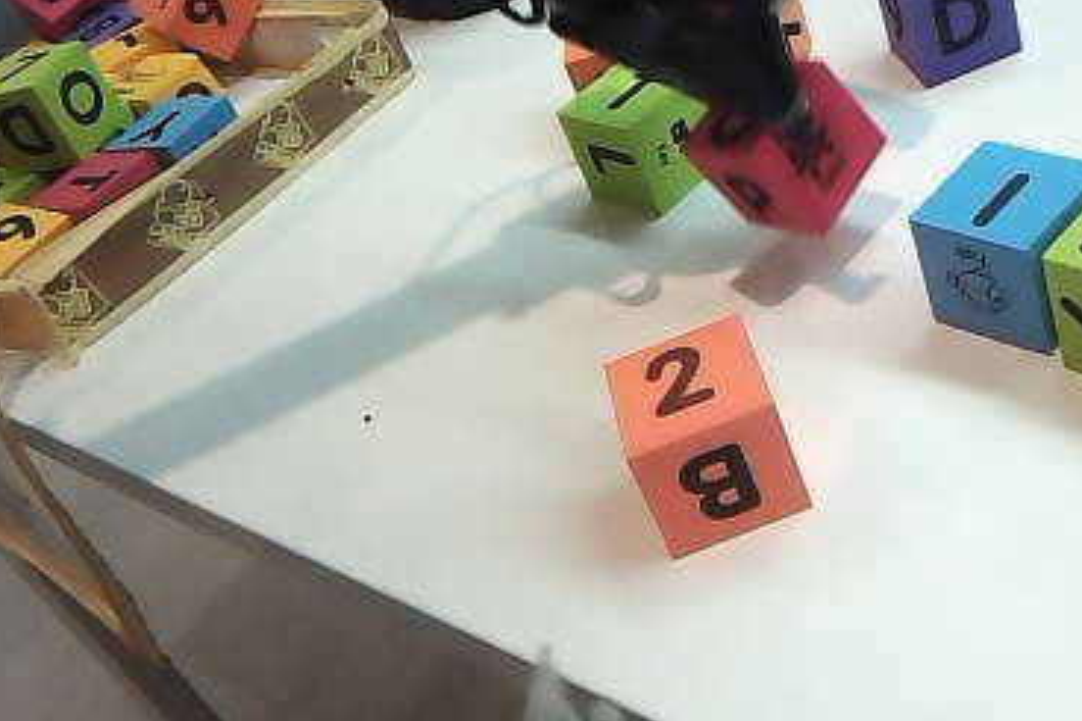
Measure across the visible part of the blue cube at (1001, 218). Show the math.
Real size ≈ 6.9 cm
Endpoints: (968, 332), (1023, 149)
Size in pixels = √((1023 - 968)² + (332 - 149)²) = 191 px
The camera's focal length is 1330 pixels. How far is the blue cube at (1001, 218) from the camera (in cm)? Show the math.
Depth = focal length × real size / size in pixels = 1330 × 6.9 / 191 = 48.0 cm
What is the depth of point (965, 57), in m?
0.629
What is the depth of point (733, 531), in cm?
44.4
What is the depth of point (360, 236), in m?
0.684
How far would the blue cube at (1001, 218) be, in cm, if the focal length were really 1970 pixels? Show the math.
Depth = focal length × real size / size in pixels = 1970 × 6.9 / 191 = 71.2 cm
